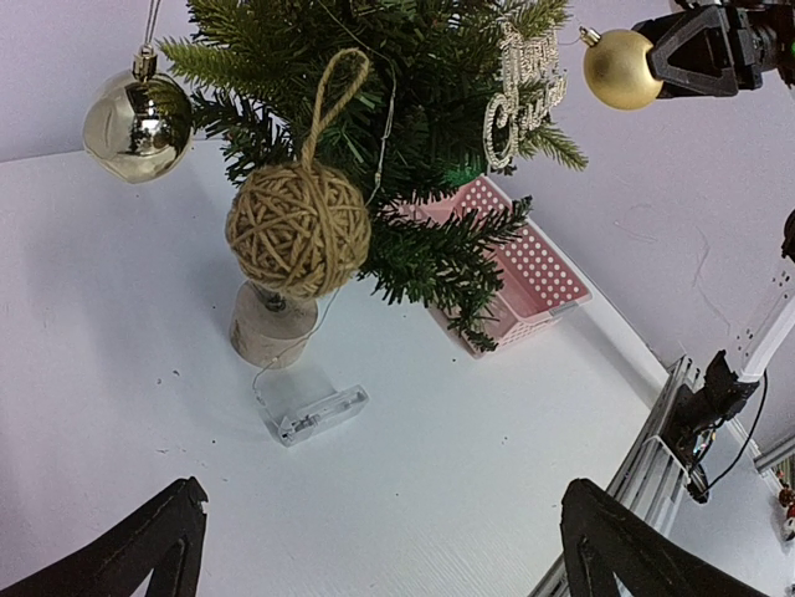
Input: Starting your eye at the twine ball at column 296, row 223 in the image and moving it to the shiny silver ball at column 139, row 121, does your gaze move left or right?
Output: Left
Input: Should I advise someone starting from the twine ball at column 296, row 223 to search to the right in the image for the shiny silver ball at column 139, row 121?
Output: No
